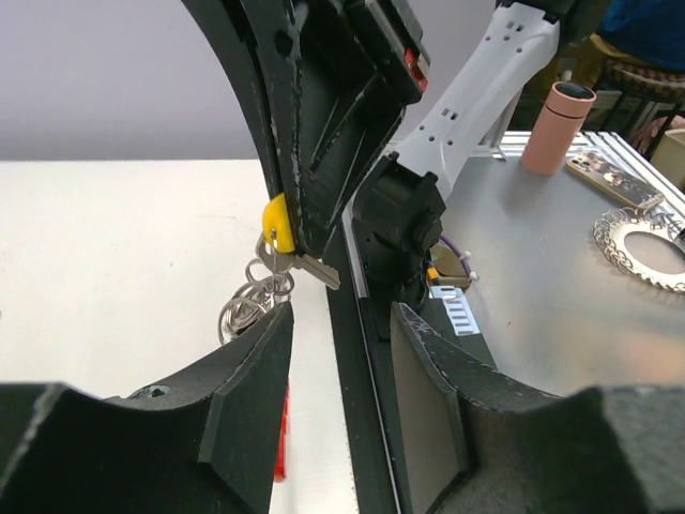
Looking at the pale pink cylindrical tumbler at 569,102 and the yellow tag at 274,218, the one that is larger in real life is the pale pink cylindrical tumbler.
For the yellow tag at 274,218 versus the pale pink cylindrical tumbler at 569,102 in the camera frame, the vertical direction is down.
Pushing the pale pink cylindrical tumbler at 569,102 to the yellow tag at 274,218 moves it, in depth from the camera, closer
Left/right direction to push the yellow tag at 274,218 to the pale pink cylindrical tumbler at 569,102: right.
